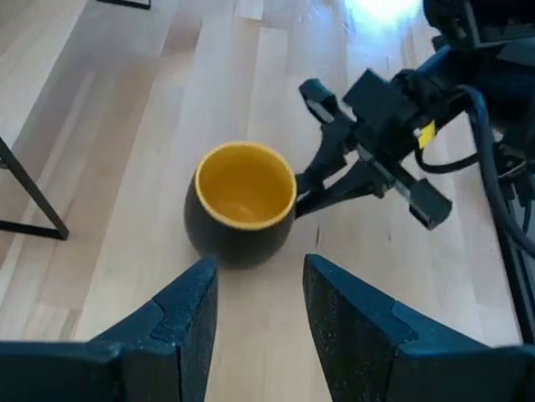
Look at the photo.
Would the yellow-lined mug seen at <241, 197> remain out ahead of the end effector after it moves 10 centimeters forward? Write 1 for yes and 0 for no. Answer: 1
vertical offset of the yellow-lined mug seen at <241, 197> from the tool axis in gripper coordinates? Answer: down 6.2 centimeters
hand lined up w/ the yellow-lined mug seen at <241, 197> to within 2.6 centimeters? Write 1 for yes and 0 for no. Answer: 0
